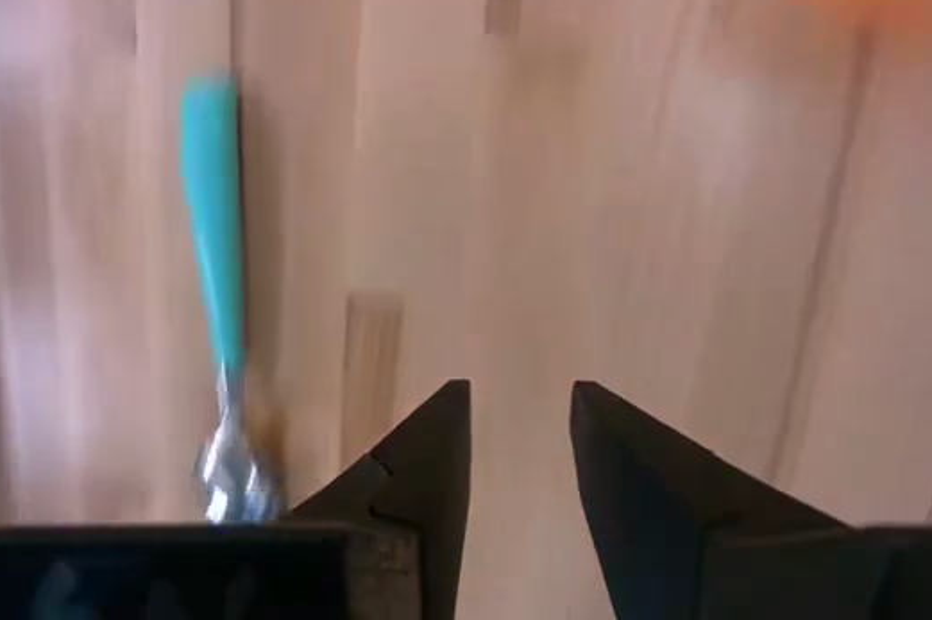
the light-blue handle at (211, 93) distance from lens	0.219 m.
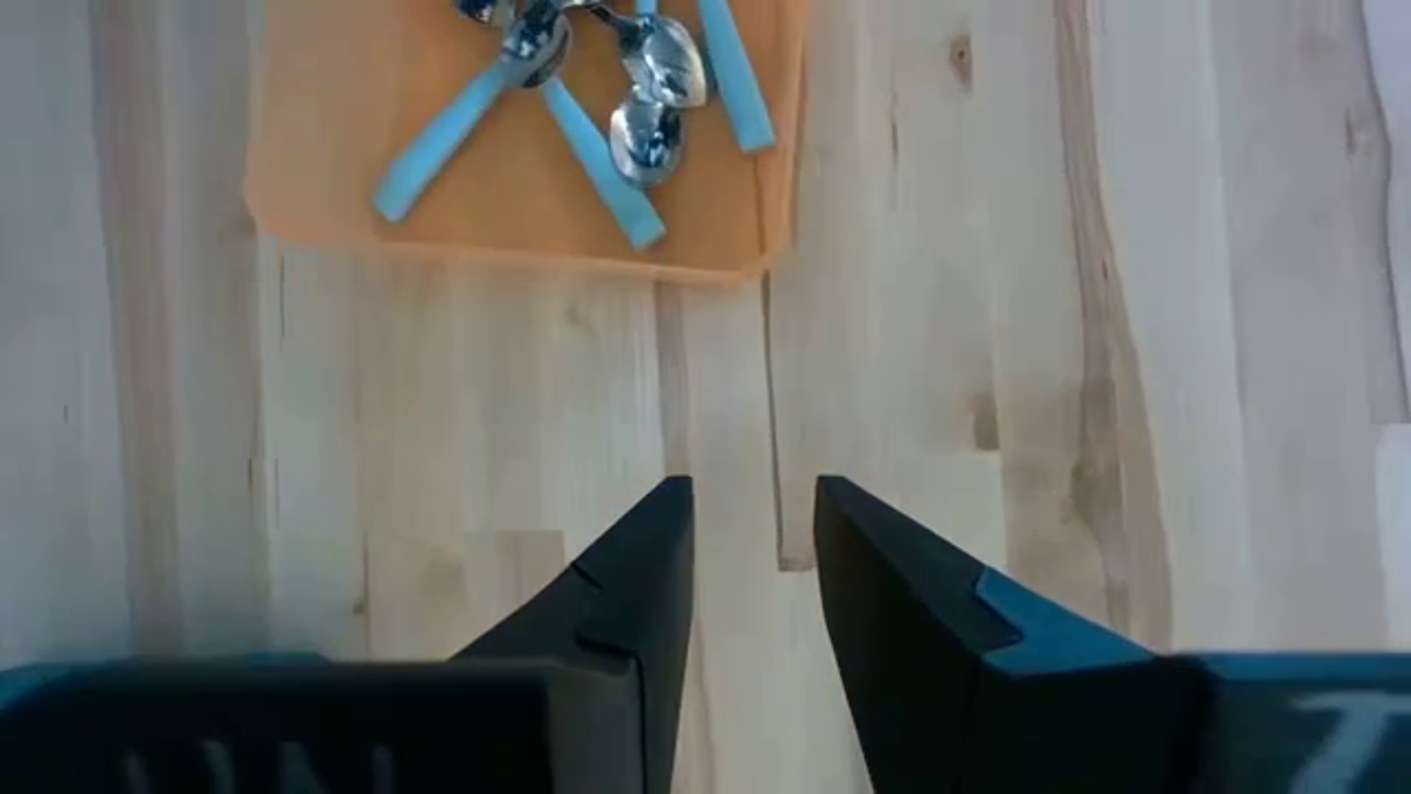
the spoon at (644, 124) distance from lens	0.291 m.
